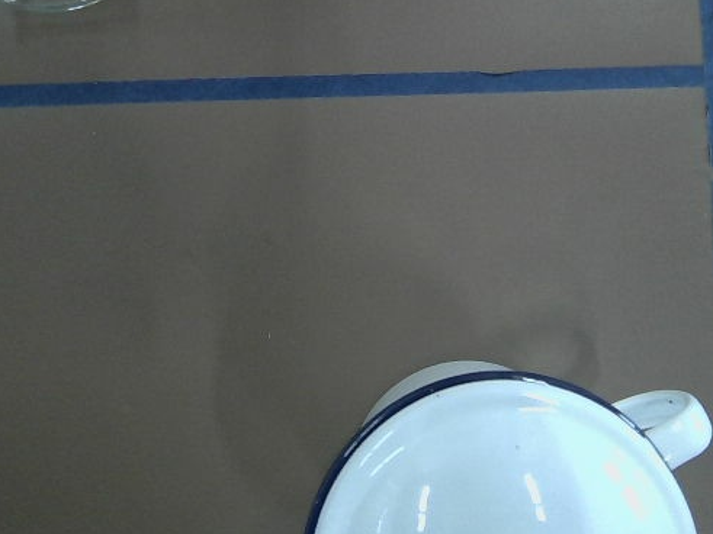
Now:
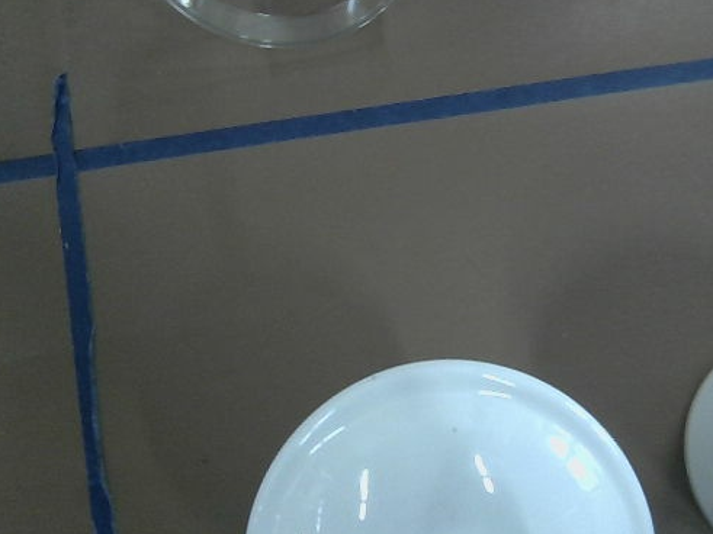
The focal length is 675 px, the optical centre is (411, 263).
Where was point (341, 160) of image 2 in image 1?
[77, 132]
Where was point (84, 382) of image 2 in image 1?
out of view
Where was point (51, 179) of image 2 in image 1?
out of view
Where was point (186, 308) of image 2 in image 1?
out of view
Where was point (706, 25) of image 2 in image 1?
[472, 37]
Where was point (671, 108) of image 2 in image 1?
[421, 118]
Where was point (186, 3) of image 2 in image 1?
out of view
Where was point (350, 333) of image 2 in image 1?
[61, 307]
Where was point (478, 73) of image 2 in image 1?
[229, 59]
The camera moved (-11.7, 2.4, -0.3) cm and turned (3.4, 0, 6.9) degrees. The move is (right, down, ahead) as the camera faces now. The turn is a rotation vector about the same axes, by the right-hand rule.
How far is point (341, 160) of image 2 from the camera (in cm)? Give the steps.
Match in image 1: (77, 132)
Lens distortion: small
Without the rotation = (77, 132) rotated by (-3.4, 0, -6.9) degrees = (69, 214)
Parallax in x = 69 - 341 = -272 px
Pixels from centre = 69 - 411 = -342 px
Depth = (focal length × move right - pixels from centre × move ahead) / parallax = (675 × (-11.7) - (-342) × (-0.3)) / (-272) = (-7897.5 - 102.6) / (-272) = -8000.1 / (-272) = 29.4 cm
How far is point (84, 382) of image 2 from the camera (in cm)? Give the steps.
Match in image 1: out of view, so can't triangulate
Estimated depth ≈ 27.9 cm
